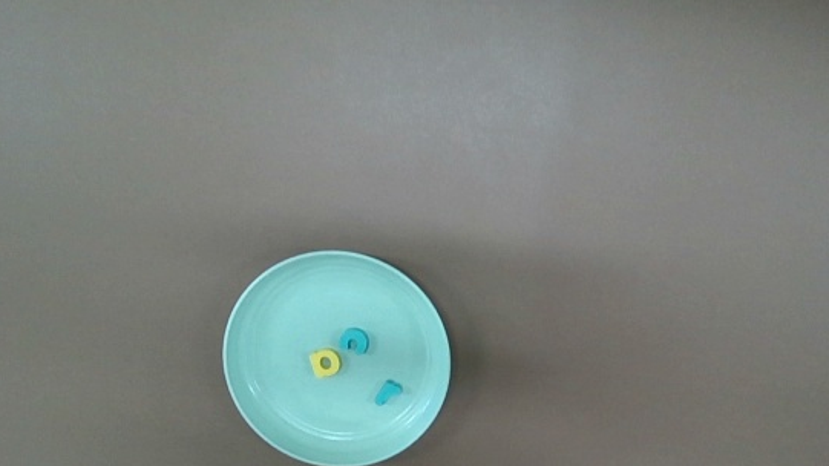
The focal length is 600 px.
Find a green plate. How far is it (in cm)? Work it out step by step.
Location: (325, 420)
Opposite edges: (224, 359), (449, 359)
Size in the image = 449 - 224 = 225 px
Actual size ≈ 19.5 cm
Distance from the camera = focal length × actual size / size in the image = 600 × 19.5 / 225 = 52.0 cm
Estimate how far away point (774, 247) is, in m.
0.513
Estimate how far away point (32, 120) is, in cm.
49.9
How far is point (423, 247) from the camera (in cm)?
51.7
